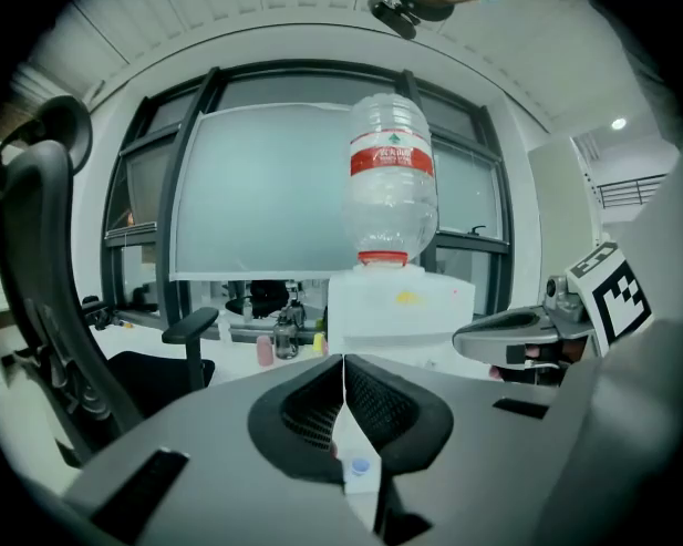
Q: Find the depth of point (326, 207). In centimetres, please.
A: 92.4 cm
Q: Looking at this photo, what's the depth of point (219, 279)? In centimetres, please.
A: 86.8 cm
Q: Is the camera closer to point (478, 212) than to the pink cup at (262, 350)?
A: nope
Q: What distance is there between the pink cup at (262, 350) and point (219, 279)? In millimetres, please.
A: 523 mm
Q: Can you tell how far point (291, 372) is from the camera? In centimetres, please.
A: 8.3 cm
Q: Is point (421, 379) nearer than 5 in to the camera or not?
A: yep
